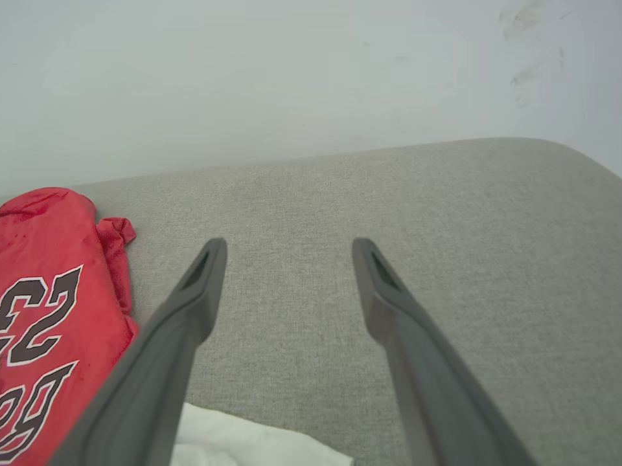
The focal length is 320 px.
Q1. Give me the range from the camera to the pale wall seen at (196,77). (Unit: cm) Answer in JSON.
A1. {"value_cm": 51.7}

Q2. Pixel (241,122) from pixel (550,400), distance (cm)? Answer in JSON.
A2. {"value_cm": 55.6}

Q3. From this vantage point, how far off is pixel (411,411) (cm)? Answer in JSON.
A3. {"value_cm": 6.8}

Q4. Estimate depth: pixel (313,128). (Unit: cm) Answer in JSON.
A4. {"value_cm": 58.4}

